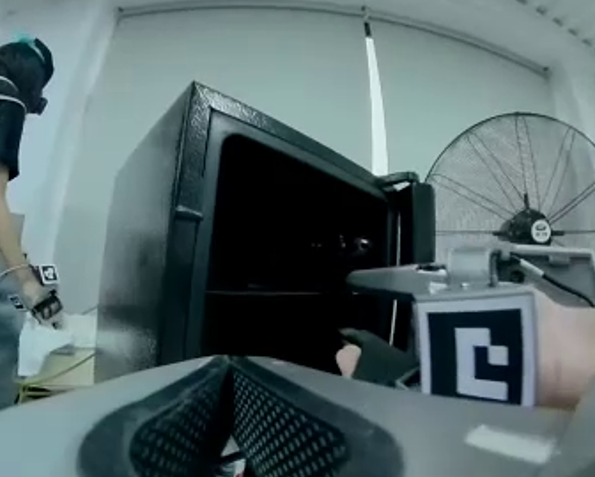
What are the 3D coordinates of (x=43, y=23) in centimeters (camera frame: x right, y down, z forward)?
(-175.2, -163.6, 104.3)

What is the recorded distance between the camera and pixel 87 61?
1177mm

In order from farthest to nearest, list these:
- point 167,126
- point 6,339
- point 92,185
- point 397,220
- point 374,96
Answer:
point 374,96 > point 92,185 > point 6,339 > point 397,220 > point 167,126

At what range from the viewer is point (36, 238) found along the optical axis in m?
1.010

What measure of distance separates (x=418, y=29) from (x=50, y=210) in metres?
2.818

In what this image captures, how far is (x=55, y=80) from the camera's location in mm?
1057

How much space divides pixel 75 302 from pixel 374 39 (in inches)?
101.89

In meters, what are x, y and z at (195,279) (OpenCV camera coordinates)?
(-0.081, 0.034, 0.203)

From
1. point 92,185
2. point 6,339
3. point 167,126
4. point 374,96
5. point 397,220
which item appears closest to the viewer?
point 167,126

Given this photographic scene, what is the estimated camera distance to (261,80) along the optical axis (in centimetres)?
146.9

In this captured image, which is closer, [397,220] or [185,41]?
[397,220]

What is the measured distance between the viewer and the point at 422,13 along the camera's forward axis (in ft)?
5.372

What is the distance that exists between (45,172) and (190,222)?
156.0 cm

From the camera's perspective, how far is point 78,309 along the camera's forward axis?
1.189 m

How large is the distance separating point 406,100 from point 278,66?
834 millimetres

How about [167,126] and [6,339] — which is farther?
[6,339]

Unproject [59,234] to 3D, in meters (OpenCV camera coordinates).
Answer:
(-1.403, -0.011, 1.189)

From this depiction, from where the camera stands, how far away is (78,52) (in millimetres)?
1094

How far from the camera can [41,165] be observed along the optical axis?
1.018 m

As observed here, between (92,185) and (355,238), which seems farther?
(92,185)

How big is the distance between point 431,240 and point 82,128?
1.887 metres

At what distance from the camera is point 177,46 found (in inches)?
55.01

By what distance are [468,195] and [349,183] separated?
703 mm
